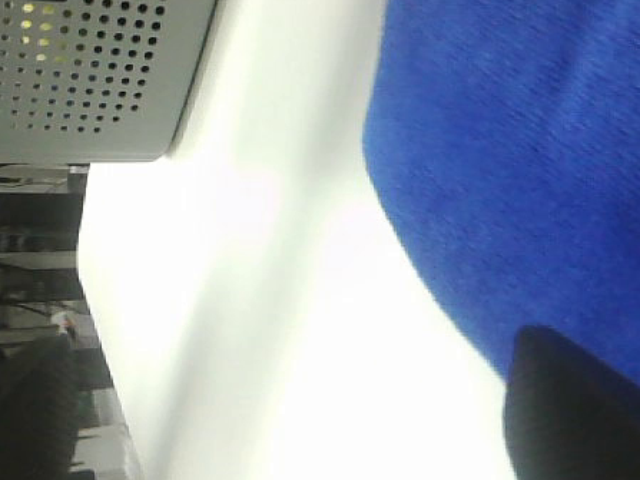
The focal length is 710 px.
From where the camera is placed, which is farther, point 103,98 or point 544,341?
point 103,98

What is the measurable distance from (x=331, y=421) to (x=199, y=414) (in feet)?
0.45

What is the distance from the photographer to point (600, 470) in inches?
3.72

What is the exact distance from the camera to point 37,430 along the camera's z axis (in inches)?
4.09

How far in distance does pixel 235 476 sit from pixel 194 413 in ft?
0.18

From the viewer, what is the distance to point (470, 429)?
0.23 meters

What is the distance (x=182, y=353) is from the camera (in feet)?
1.40

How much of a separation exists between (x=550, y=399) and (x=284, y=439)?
0.24 meters

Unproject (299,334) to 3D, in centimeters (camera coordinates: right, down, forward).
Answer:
(-0.9, 4.1, 31.4)

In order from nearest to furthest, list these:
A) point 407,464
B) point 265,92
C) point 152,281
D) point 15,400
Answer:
point 15,400 < point 407,464 < point 265,92 < point 152,281

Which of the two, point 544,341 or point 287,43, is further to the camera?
point 287,43

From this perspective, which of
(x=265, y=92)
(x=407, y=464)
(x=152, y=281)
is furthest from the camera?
(x=152, y=281)

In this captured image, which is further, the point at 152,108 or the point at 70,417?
the point at 152,108

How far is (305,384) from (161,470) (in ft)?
0.66

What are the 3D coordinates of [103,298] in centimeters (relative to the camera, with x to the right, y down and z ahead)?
(-16.8, 4.6, 55.5)

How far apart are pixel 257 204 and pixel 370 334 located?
0.10 meters

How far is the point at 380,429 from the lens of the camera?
0.27 metres

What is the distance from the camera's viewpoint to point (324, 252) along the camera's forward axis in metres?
0.29

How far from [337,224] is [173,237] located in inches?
6.89

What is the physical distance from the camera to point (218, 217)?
37.8 cm

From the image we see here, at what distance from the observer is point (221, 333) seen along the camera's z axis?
38.1 centimetres

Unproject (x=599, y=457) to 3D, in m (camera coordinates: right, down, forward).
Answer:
(0.035, 0.027, 0.094)

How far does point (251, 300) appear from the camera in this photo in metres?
0.35
